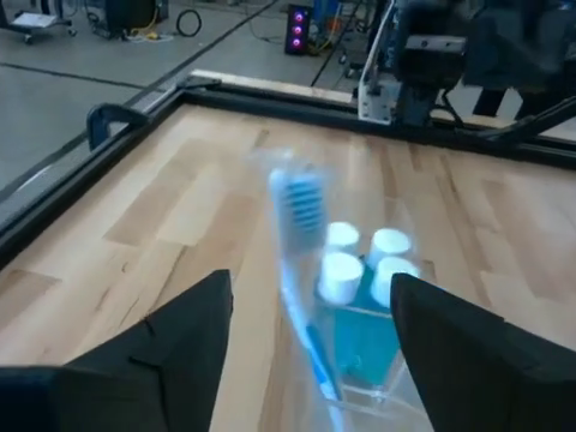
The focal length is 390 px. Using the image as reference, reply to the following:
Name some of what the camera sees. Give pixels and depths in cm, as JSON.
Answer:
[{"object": "toothbrush", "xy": [298, 241], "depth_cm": 12.6}]

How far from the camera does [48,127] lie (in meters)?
2.254

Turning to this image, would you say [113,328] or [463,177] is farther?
[463,177]

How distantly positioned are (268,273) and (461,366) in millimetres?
270

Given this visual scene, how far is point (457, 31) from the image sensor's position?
321 millimetres

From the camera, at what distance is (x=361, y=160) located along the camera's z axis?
1.748ft

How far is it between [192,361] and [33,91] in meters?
3.232

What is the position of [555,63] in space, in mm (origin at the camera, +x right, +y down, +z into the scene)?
(186, -107, 274)

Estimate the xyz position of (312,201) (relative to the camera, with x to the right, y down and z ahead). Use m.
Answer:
(0.007, -0.005, 0.119)

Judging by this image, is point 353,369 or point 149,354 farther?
point 353,369

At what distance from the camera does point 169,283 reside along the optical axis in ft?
1.028

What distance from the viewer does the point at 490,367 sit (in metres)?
0.066

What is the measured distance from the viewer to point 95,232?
351 millimetres

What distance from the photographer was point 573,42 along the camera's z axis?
12.63 inches

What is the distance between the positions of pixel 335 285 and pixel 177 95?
0.495 m

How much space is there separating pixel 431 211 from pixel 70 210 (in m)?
0.385

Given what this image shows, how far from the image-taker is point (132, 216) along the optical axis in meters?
0.378

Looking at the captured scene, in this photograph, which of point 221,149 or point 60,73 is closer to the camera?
point 221,149
